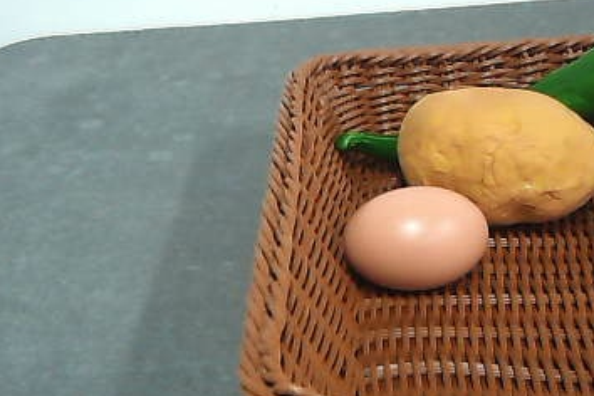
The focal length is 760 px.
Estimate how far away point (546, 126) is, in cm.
32.8
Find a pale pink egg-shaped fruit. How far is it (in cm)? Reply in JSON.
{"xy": [411, 239], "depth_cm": 30.4}
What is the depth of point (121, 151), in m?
0.495
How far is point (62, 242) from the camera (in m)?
0.404
